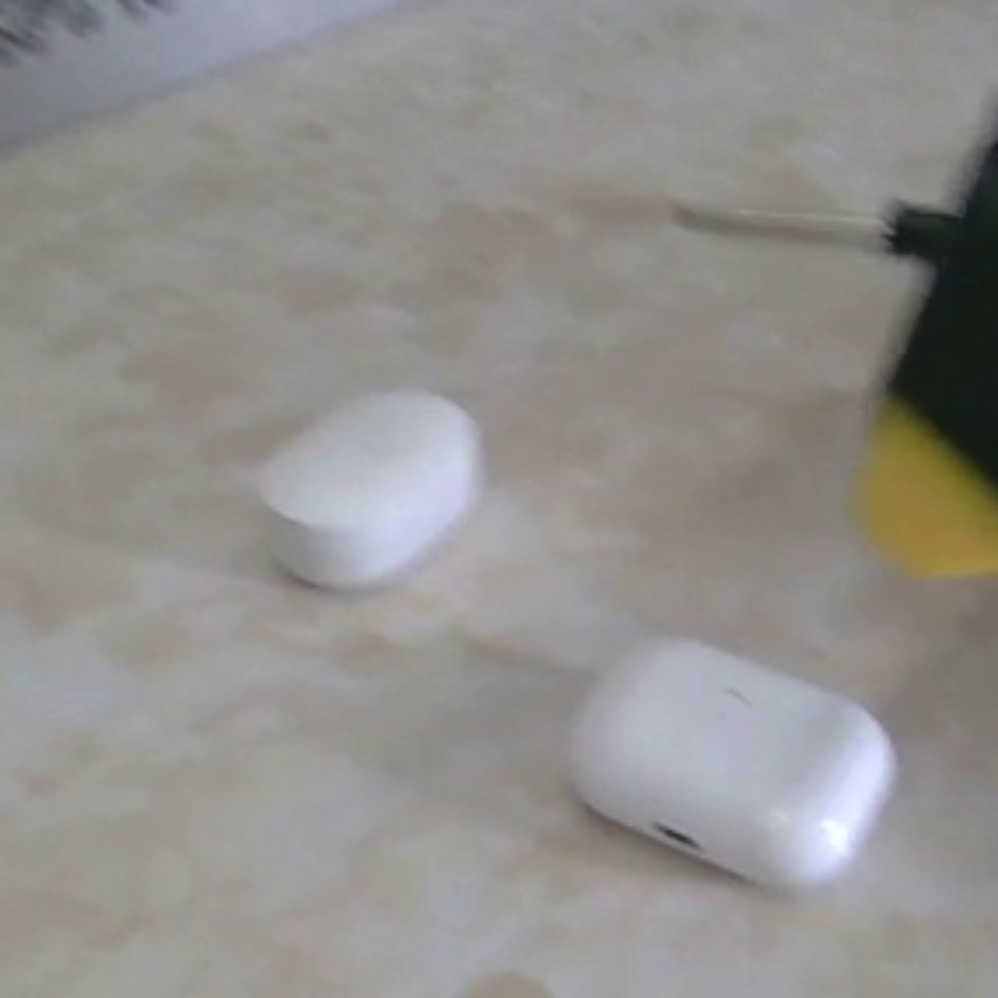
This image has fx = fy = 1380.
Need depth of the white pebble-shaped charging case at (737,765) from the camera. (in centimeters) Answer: approximately 26.3 cm
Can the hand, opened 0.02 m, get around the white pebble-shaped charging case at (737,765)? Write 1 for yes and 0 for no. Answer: 0
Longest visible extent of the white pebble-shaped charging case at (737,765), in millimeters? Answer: approximately 60 mm
